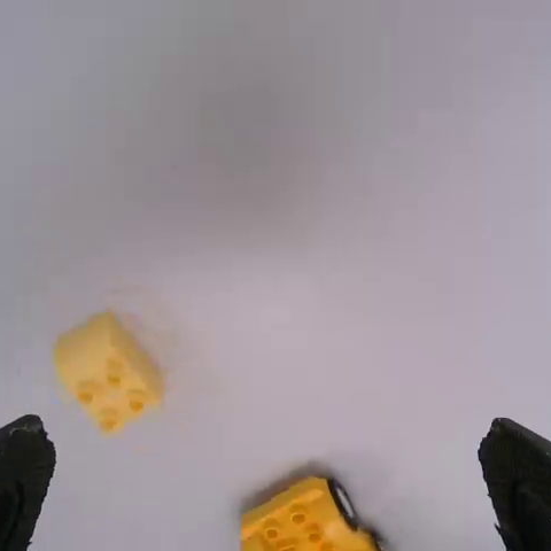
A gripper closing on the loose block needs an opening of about 1.4 in.
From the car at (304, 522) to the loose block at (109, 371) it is 4.9 in.
